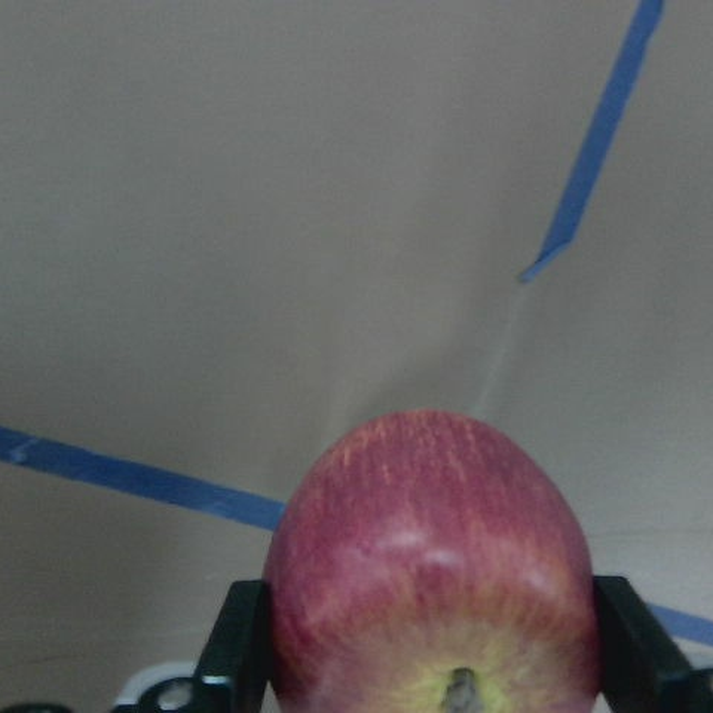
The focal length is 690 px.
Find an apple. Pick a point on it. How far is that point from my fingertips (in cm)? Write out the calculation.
Where the fingertips would meet: at (425, 606), depth: about 16.0 cm
Apple: at (430, 575), depth: about 13.1 cm
Forward = object depth - fingertip depth = 13.1 - 16.0 = -2.9 cm
Right of the fingertips: about -0.1 cm
Down from the fingertips: about -1.6 cm
Distance = sqrt(forward^2 + right^2 + down^2) = sqrt((-2.9)^2 + (-0.1)^2 + (-1.6)^2) = 3.3 cm
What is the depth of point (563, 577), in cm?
13.6
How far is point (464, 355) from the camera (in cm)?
23.3
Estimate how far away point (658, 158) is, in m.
0.240
